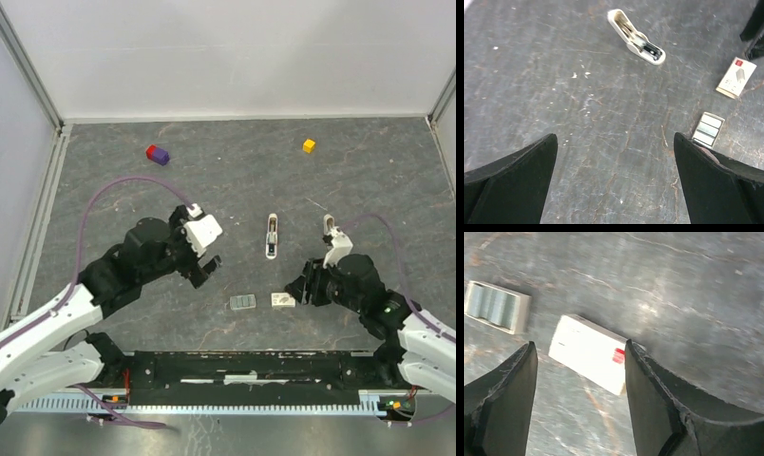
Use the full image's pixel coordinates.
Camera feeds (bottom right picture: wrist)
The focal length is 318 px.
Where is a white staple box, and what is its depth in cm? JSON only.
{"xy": [589, 351], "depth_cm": 19.5}
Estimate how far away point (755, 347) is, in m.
0.16
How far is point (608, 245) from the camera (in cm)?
20.7
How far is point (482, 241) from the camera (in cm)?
27.0
